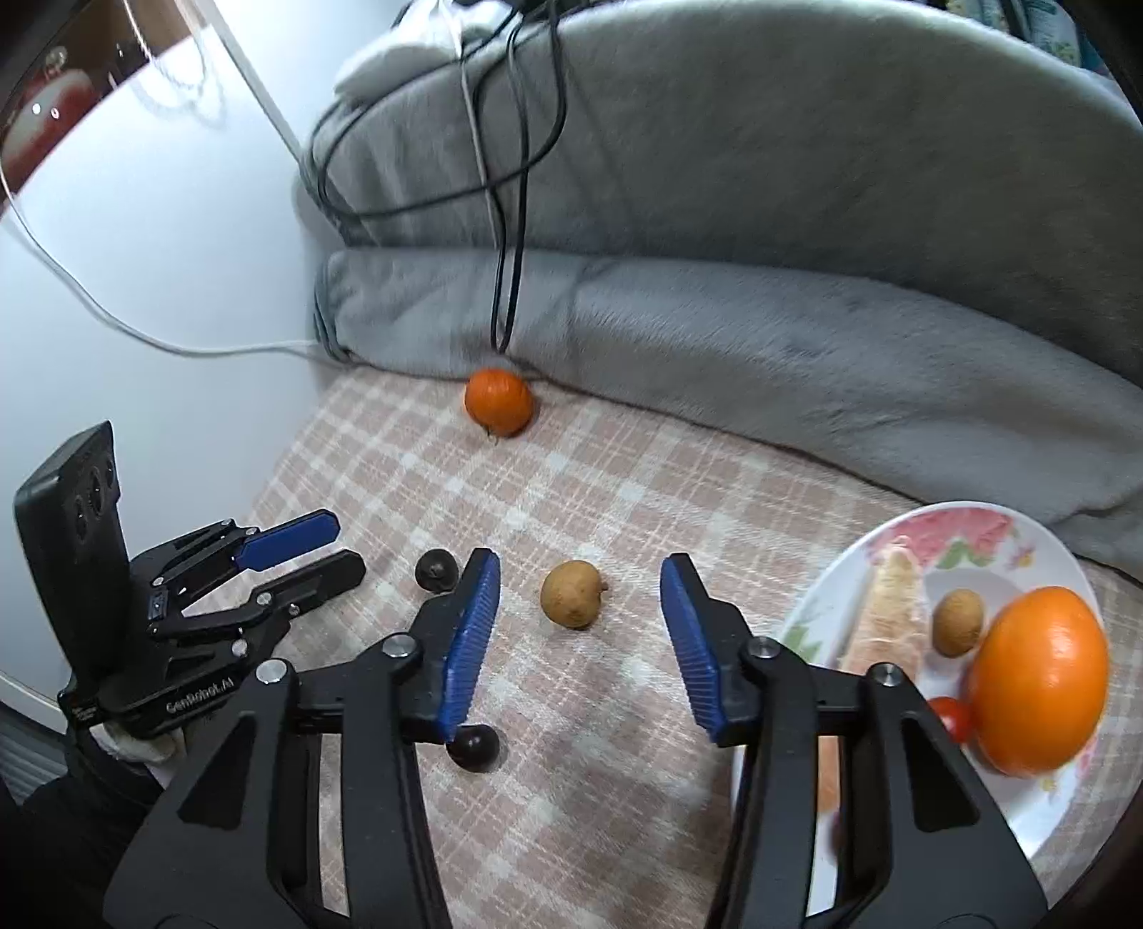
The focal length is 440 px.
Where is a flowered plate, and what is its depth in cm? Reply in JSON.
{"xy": [946, 547], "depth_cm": 12.7}
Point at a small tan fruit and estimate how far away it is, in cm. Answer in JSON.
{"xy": [573, 585], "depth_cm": 17.7}
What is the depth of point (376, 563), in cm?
24.5
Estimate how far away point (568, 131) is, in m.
0.173
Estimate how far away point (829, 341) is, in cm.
15.7
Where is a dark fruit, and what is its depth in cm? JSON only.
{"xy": [473, 749], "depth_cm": 15.2}
